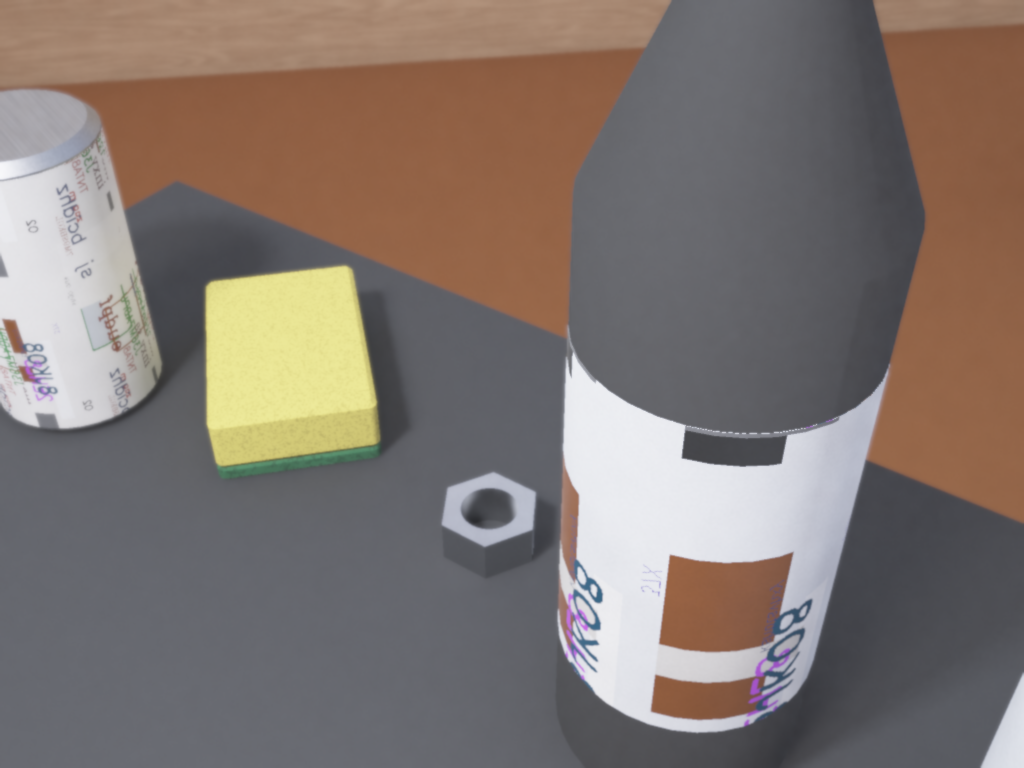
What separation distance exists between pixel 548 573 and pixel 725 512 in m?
0.16

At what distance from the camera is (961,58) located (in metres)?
2.80

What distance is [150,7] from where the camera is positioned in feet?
8.62

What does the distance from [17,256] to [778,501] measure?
292 millimetres

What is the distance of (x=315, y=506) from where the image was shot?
17.39 inches

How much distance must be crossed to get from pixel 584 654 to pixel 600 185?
0.469 ft

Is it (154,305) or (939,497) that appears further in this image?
(154,305)

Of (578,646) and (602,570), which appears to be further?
(578,646)

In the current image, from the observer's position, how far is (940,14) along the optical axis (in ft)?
9.54

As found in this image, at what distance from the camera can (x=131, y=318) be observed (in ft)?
1.52

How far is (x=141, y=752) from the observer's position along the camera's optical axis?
36.0 cm

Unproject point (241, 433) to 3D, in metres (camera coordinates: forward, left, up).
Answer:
(0.439, 0.102, -0.019)

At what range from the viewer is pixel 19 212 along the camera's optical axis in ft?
1.33

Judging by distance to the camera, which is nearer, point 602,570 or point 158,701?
point 602,570

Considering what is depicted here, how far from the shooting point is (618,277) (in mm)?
240

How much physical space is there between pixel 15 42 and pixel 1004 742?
2.81 meters

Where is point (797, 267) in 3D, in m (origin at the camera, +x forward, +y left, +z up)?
(0.225, -0.055, 0.022)
